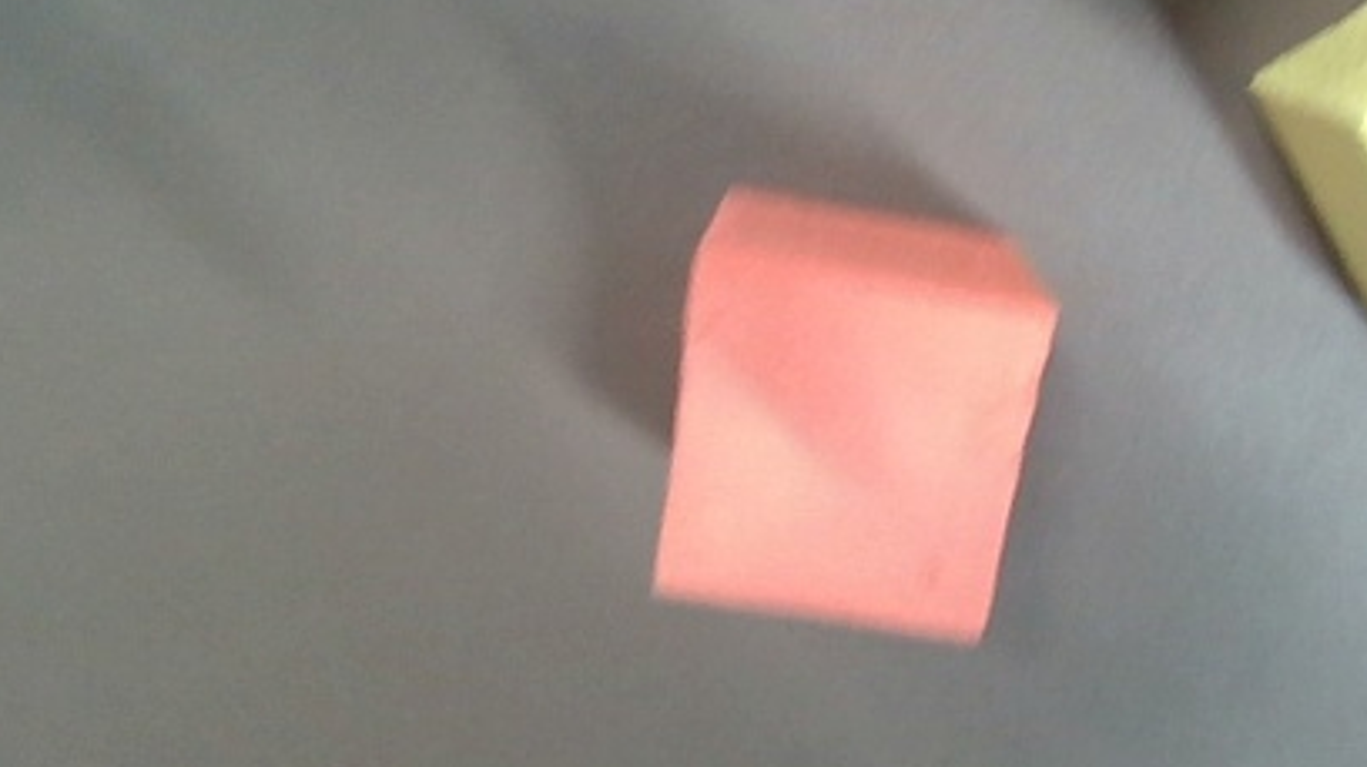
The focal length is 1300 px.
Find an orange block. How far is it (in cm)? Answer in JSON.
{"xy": [866, 353], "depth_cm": 21.5}
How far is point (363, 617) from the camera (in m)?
0.293
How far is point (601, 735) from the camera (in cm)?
30.3
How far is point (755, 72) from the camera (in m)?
0.259
